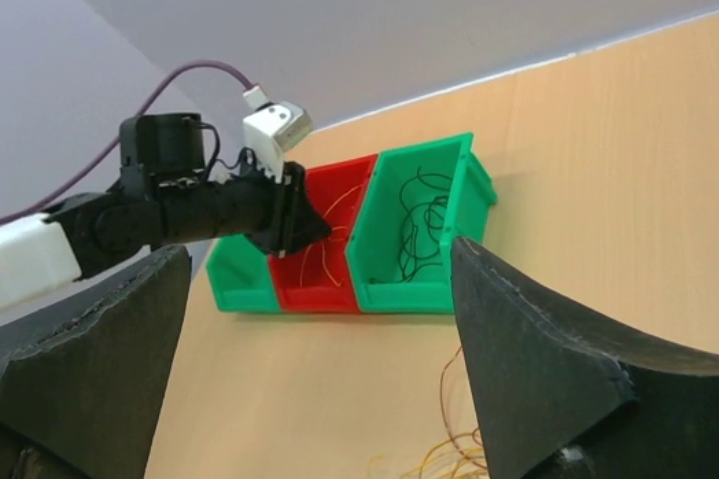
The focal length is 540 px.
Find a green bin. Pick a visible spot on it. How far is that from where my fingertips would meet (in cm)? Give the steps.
Where the fingertips would meet: at (318, 255), depth ≈ 14.9 cm
Green bin: at (431, 195), depth ≈ 64.2 cm
Ahead = object depth - fingertip depth = 64.2 - 14.9 = 49.3 cm
Right of the fingertips ≈ 11.7 cm
Down from the fingertips ≈ -0.7 cm
Total distance = sqrt(ahead^2 + right^2 + down^2) = sqrt(49.3^2 + 11.7^2 + (-0.7)^2) = 50.7 cm
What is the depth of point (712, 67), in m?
0.536
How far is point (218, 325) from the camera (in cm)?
75.6
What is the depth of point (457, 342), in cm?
51.3
